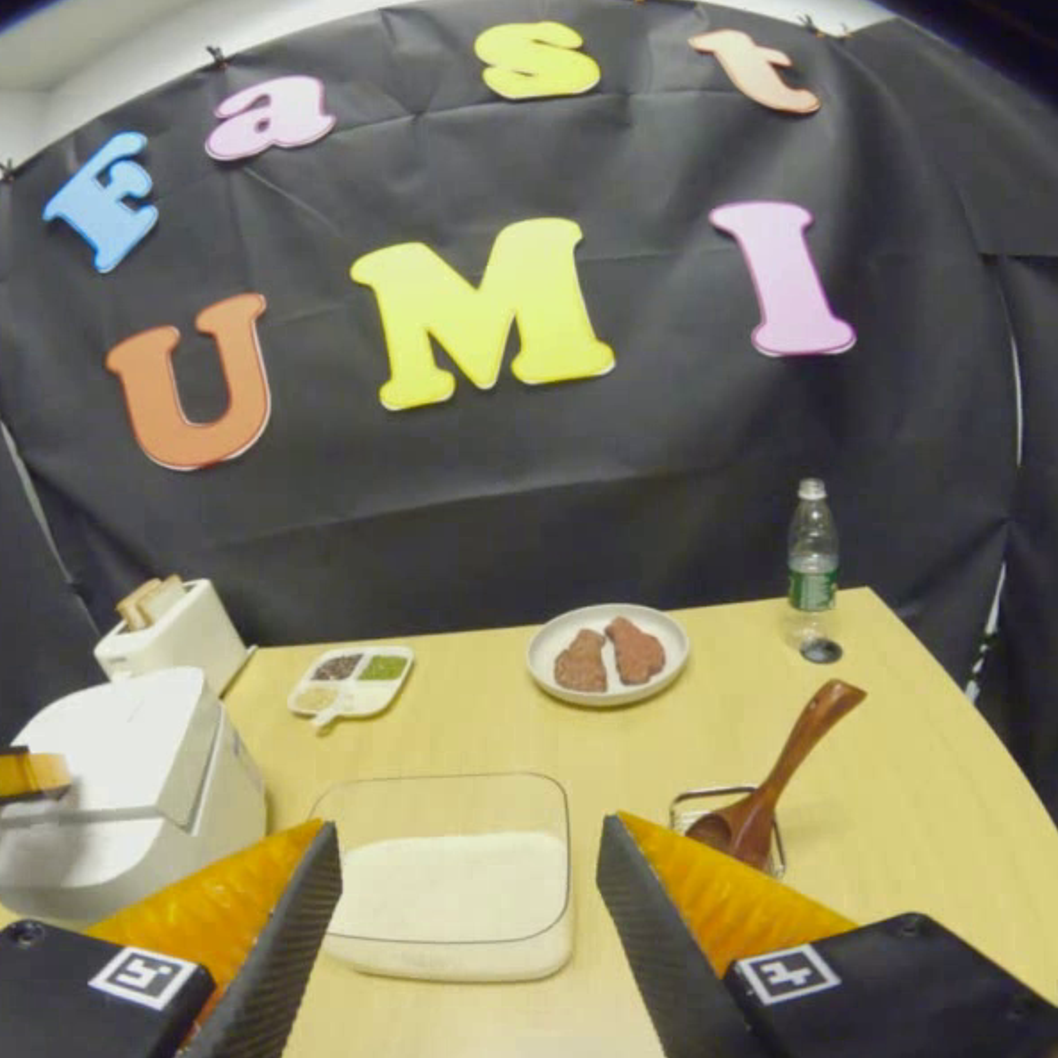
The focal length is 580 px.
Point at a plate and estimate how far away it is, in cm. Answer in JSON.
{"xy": [589, 618], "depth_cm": 78.6}
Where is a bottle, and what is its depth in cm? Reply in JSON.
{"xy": [810, 564], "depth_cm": 57.3}
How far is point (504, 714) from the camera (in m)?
0.660
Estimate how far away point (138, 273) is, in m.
0.725
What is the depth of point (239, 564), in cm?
96.4
